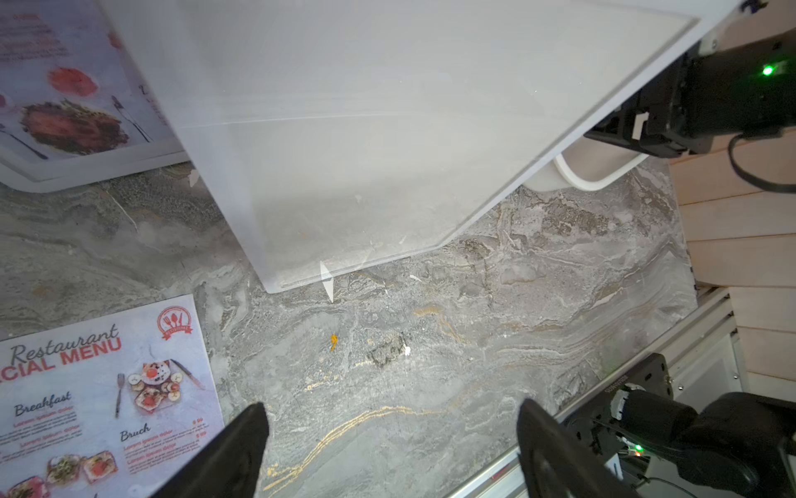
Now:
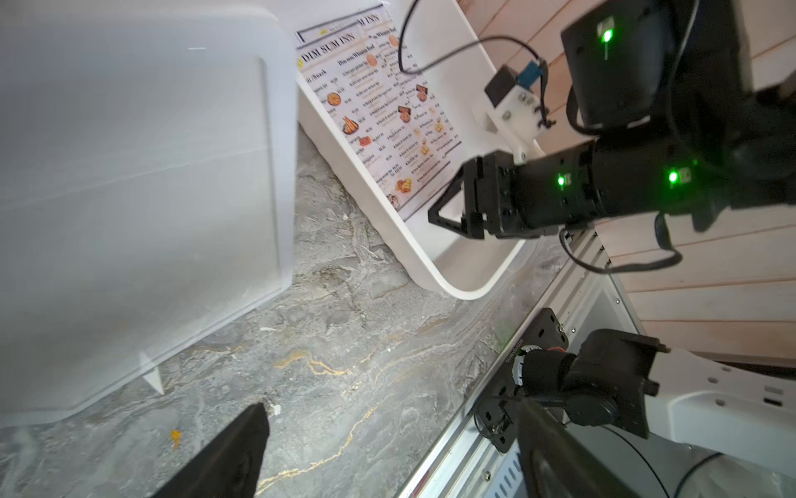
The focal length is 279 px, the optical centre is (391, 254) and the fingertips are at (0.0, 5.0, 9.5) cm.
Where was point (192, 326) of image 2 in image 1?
[360, 254]
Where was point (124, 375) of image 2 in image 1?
[310, 277]
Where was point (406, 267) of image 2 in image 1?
[537, 264]
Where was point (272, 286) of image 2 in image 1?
[426, 242]
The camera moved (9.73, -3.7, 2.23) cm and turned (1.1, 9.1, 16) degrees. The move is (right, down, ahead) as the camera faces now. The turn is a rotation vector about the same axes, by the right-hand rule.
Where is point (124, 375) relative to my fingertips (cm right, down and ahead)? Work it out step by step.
In image 1: (310, 277)
Lens distortion: small
Without the rotation = (310, 277) rotated by (-1.1, -9.1, -16) degrees = (271, 313)
Disparity in x = 271 − 124 = 147 px
Pixels from centre = 271 − 391 = -120 px
Depth = (focal length × move right − pixels from centre × move ahead) ÷ disparity = (279 × 9.73 − (-120) × 2.23) ÷ 147 = (2714.67 − (-267.6)) ÷ 147 = 2982.27 ÷ 147 = 20.3 cm
Right of the camera ≈ -19.4 cm
Down from the camera ≈ 8.2 cm
Offset = (right, down, depth) − fingertips = (-19.4, 8.2, 20.3) − (0.0, 5.0, 9.5) = (-19.4, 3.2, 10.8) cm
Is that point where the fingertips would close? no
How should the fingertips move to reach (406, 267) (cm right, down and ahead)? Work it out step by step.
In image 1: (537, 264)
Lens distortion: small
Without the rotation = (537, 264) rotated by (-1.1, -9.1, -16) degrees = (483, 236)
Disparity in x = 483 − 406 = 77 px
Pixels from centre = 483 − 391 = 92 px
Depth = (focal length × move right − pixels from centre × move ahead) ÷ disparity = (279 × 9.73 − 92 × 2.23) ÷ 77 = (2714.67 − 205.16) ÷ 77 = 2509.51 ÷ 77 = 32.6 cm
Right of the camera = (x − centre x) × depth ÷ focal length = (406 − 391) × 32.6 ÷ 279 = 1.8 cm
Down from the camera = (y − centre y) × depth ÷ focal length = (267 − 254) × 32.6 ÷ 279 = 1.5 cm
Offset = (right, down, depth) − fingertips = (1.8, 1.5, 32.6) − (0.0, 5.0, 9.5) = (1.8, -3.5, 23.1) cm
Is that point where the fingertips would close? no
